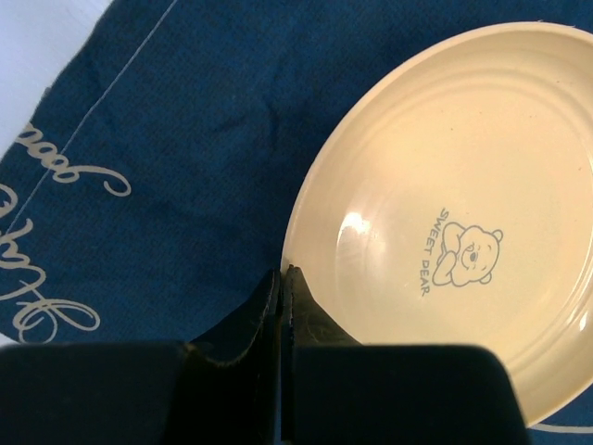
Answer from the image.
**Is the point at (126, 247) less than 0.09 metres from the camera? Write 1 for yes and 0 for no.**
0

**Compare the depth of the point at (517, 407) and the point at (104, 216). Which is farther?**
point at (104, 216)

**Do you think the point at (546, 206) or the point at (10, 125) is closer to the camera?**
point at (10, 125)

